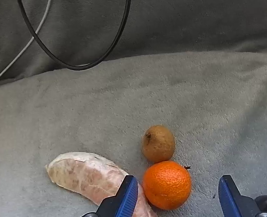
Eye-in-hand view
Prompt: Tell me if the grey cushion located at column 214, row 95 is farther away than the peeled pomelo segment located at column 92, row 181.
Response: Yes.

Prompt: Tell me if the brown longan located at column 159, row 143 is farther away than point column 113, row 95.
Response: No.

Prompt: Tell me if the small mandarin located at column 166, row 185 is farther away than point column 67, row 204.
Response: No.

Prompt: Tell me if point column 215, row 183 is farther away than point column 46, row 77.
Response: No.

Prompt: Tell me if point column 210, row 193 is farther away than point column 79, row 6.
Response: No.

